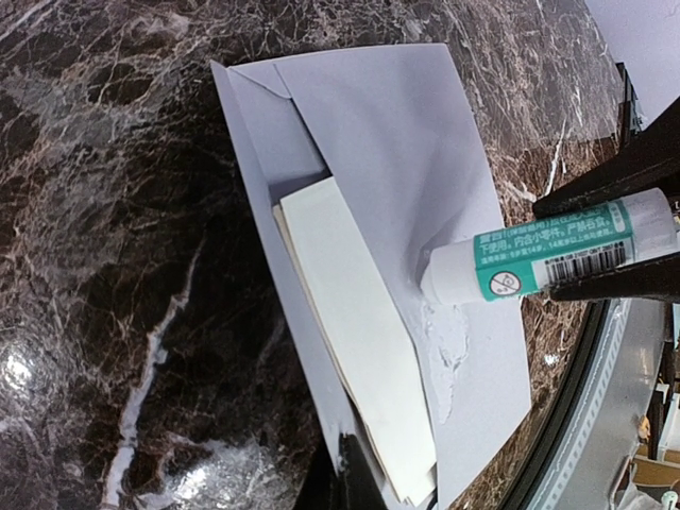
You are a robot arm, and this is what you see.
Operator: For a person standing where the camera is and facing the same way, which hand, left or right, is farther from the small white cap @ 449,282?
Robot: left
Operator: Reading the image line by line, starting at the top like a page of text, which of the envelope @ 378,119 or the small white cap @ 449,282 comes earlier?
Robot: the envelope
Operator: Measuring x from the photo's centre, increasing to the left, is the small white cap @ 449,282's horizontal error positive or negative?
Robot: negative
